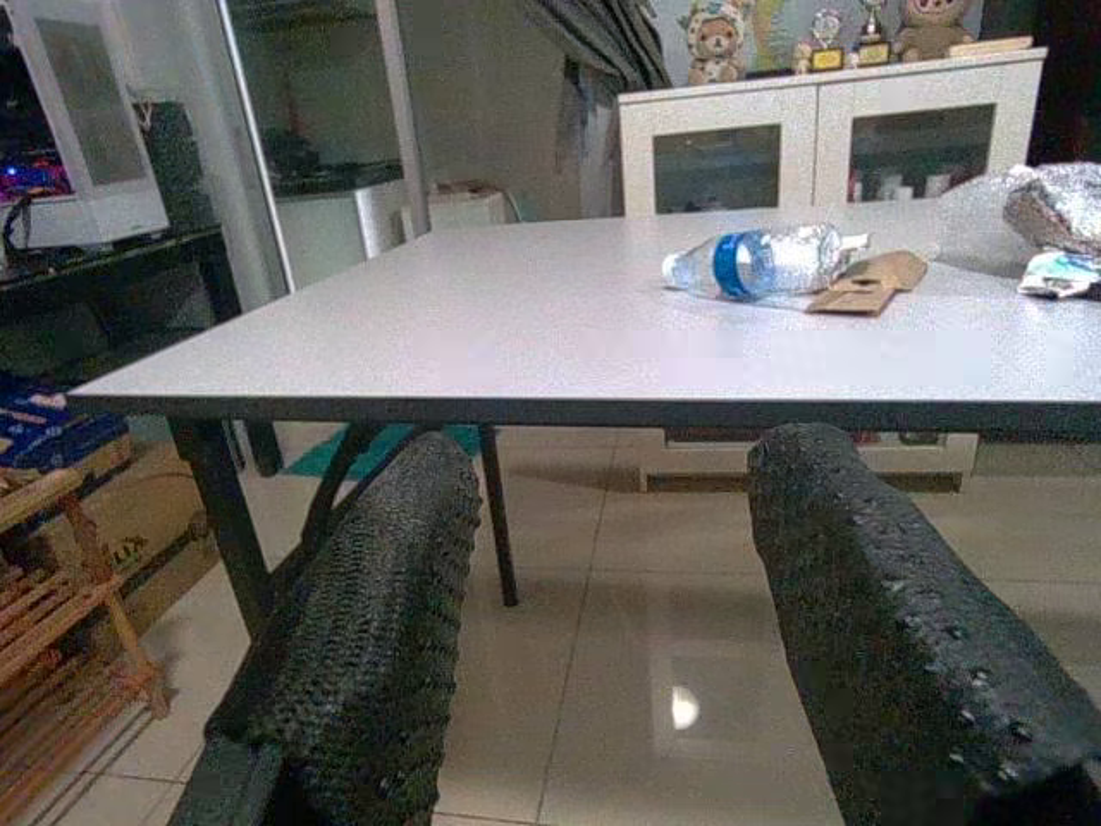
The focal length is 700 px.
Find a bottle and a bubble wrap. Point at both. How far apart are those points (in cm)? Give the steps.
Bottle: at (750, 265), depth ≈ 52.5 cm
Bubble wrap: at (1053, 210), depth ≈ 49.6 cm
Offset in the image plane ≈ 21.3 cm
Depth offset = 52.5 - 49.6 = 2.9 cm
Total distance = sqrt(offset in the image plane^2 + depth offset^2) = sqrt(21.3^2 + 2.9^2) = 21.5 cm
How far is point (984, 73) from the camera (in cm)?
117.8
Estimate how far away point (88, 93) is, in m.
1.271
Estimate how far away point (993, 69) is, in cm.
117.3
